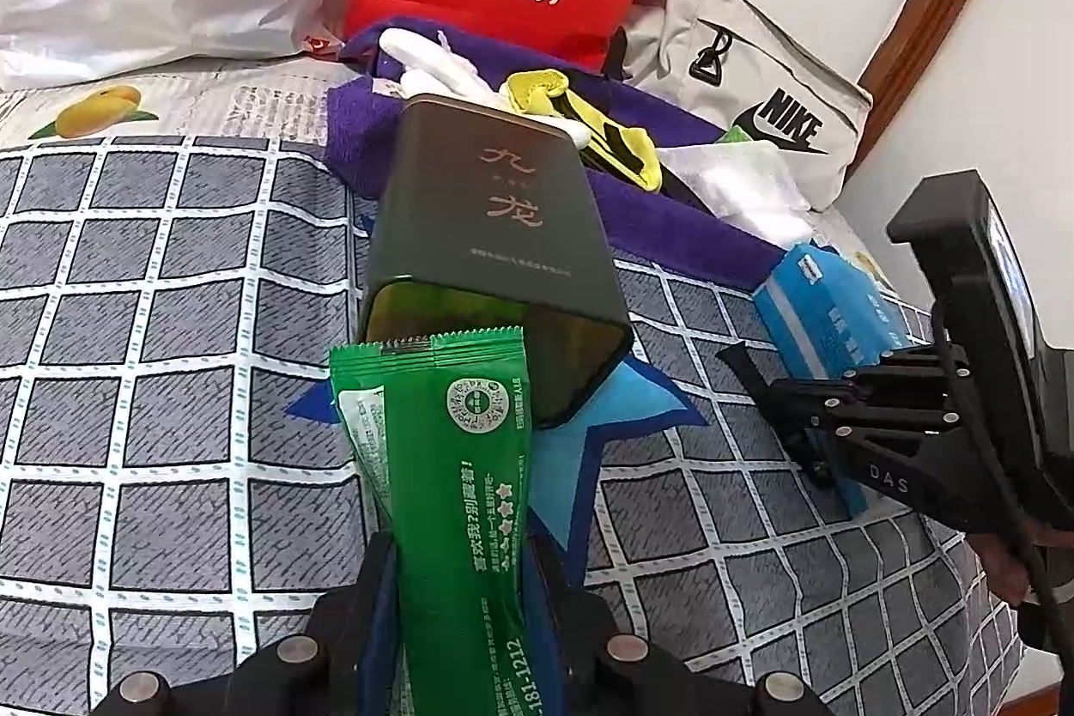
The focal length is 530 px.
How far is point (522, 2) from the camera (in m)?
0.33
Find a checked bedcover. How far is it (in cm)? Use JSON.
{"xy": [38, 378], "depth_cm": 14.4}
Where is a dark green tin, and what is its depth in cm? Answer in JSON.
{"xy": [502, 231], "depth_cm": 15.1}
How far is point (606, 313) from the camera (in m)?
0.15
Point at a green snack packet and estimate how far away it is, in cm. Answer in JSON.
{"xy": [458, 506], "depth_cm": 12.4}
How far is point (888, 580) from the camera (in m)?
0.21
